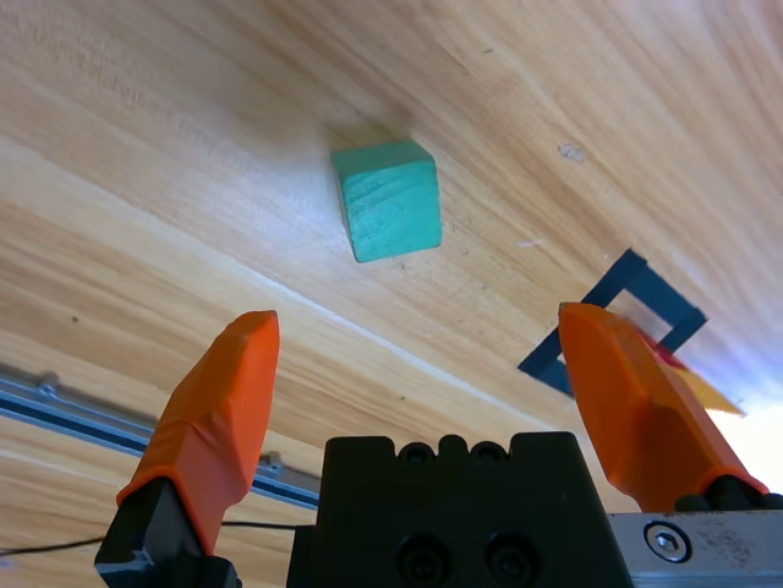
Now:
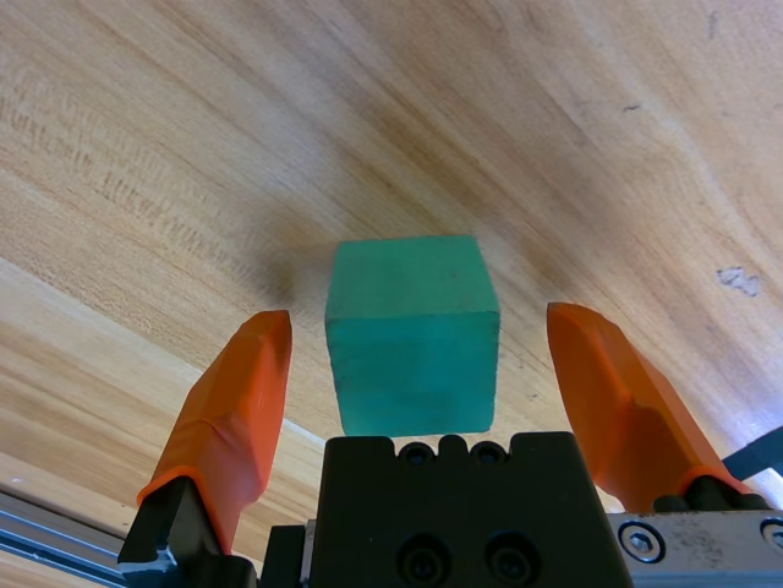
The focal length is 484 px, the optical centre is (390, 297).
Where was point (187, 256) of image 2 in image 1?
[233, 174]
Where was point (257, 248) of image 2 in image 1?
[278, 163]
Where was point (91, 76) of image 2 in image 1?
[173, 57]
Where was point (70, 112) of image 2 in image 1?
[159, 81]
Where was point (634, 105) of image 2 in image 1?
[489, 49]
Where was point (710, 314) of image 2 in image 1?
[560, 177]
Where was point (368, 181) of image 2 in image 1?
[345, 110]
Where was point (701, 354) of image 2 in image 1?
[562, 207]
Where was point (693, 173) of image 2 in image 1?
[529, 86]
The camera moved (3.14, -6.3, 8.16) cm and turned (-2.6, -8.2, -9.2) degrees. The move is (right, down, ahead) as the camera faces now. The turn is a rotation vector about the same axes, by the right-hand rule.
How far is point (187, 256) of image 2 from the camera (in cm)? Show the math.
In image 1: (233, 174)
Lens distortion: small
With the camera's turn undone = (233, 174) rotated by (2.6, 8.2, 9.2) degrees = (327, 137)
Parallax in x = 327 - 187 = 140 px
Pixels from centre = 327 - 390 = -63 px
Depth = (focal length * move right - pixels from centre * move ahead) / parallax = (484 * 3.14 - (-63) * 8.16) / 140 = (1519.76 - (-514.08)) / 140 = 2033.84 / 140 = 14.5 cm
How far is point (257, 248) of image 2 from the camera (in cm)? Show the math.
In image 1: (278, 163)
Lens distortion: small
With the camera's turn undone = (278, 163) rotated by (2.6, 8.2, 9.2) degrees = (372, 131)
Parallax in y = 131 - 248 = -117 px
Pixels from centre = 131 - 297 = -166 px
Depth = (focal length * move down - pixels from centre * move ahead) / parallax = (484 * (-6.3) - (-166) * 8.16) / (-117) = (-3049.2 - (-1354.56)) / (-117) = -1694.64 / (-117) = 14.5 cm
